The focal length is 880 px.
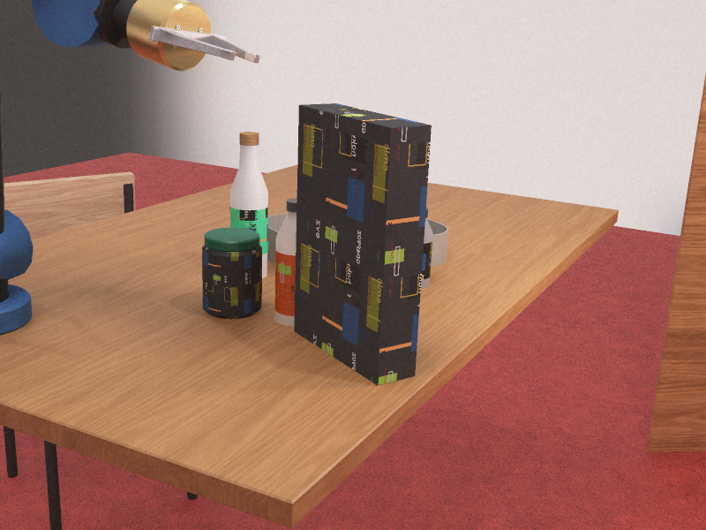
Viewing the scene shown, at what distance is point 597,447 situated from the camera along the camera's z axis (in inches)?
111.54

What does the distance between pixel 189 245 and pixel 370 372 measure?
0.64 m

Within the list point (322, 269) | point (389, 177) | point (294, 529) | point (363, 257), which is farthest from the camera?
point (294, 529)

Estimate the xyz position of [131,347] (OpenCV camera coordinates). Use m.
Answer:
(-0.286, 0.106, 1.132)

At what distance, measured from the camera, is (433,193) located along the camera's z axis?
208.2cm

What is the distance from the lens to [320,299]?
1.13 m

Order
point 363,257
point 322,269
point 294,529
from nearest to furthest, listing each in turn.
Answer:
point 363,257
point 322,269
point 294,529

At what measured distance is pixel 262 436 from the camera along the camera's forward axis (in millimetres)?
921

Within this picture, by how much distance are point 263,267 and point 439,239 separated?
1.019 ft

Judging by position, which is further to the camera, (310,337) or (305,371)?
(310,337)

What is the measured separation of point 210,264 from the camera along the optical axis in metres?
1.22

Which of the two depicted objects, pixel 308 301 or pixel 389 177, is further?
pixel 308 301

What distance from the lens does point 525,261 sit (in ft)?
5.16

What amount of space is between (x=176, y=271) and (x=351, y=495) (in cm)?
127.9

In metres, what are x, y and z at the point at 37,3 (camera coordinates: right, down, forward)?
(-0.383, -0.318, 1.069)

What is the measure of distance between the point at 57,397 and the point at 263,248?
492 millimetres

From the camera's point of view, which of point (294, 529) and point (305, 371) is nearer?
point (305, 371)

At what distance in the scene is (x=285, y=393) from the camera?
102.2 centimetres

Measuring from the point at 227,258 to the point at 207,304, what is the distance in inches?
3.14

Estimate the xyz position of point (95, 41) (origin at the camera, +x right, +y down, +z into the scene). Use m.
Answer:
(-0.315, -0.274, 1.076)

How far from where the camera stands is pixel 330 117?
1.06 metres

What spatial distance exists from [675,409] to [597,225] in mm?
1188

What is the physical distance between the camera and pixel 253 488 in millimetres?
826
